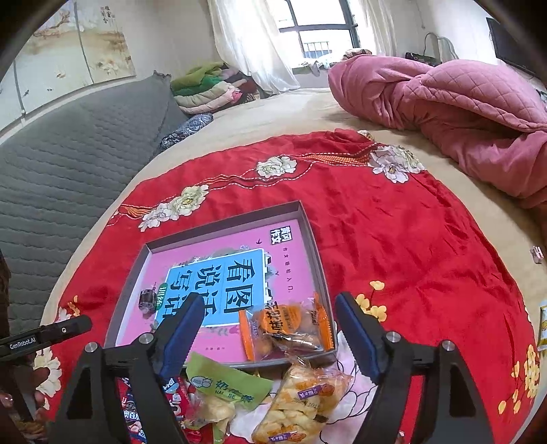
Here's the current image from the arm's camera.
Query: Where in the image do you see the green packet, and how far from the camera (in centimeters)?
Result: [229, 382], 14.7 cm
Query: At which pixel can you see an orange packet, and how far away, in centimeters?
Result: [287, 324], 17.8 cm
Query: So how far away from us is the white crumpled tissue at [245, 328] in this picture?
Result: I can't answer that: there isn't a white crumpled tissue in the photo.
Query: Of the spot at pixel [334, 402] and the spot at pixel [416, 250], is the latter farther from the camera? (Y/N)
Result: Y
